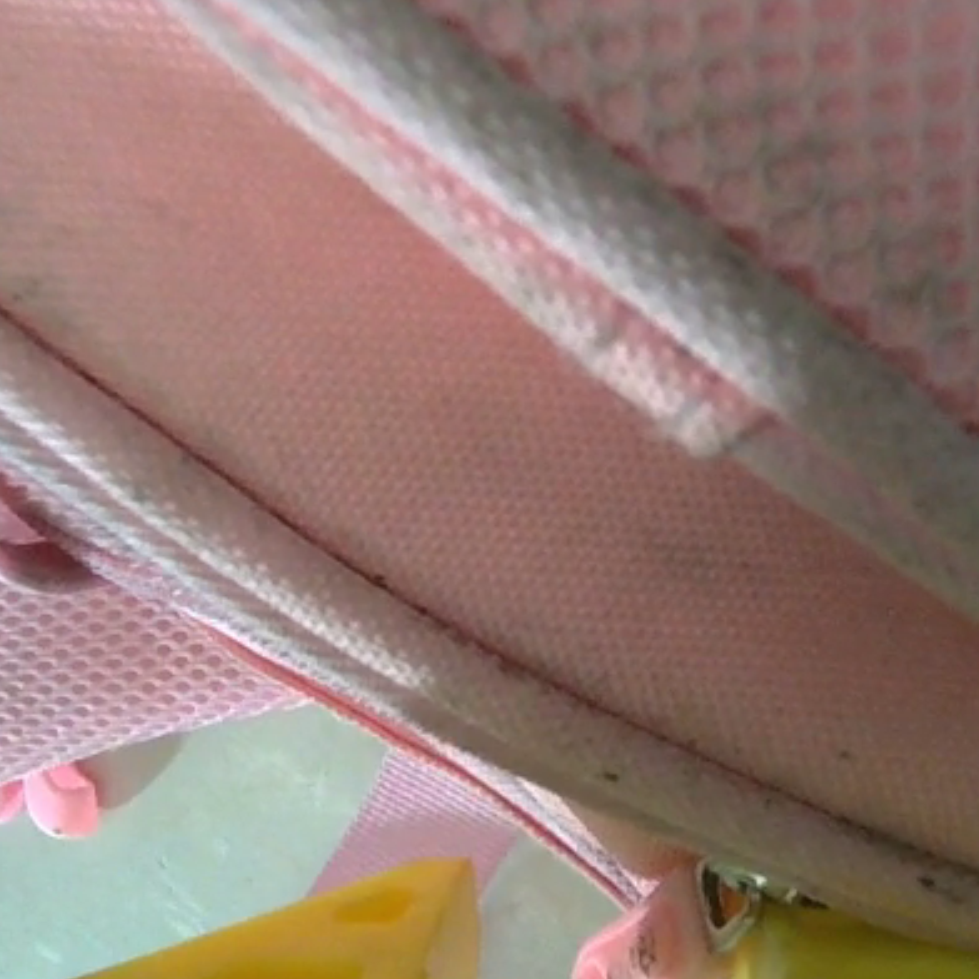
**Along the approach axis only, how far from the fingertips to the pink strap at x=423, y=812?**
6.2 cm

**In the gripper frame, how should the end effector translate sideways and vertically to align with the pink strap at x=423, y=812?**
left: 3.1 cm, down: 4.3 cm

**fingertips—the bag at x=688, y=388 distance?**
5.8 cm

